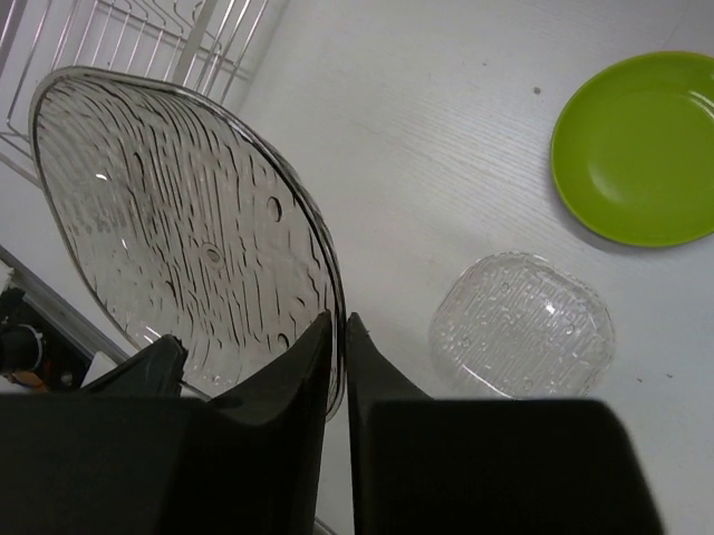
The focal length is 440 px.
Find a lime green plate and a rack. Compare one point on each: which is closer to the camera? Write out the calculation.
Lime green plate: pixel (633, 138), depth: about 35.7 cm
Rack: pixel (167, 52), depth: about 53.5 cm
Comparison: 35.7 < 53.5
Answer: lime green plate
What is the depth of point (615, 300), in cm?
37.0
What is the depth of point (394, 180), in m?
0.438
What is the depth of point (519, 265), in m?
0.397
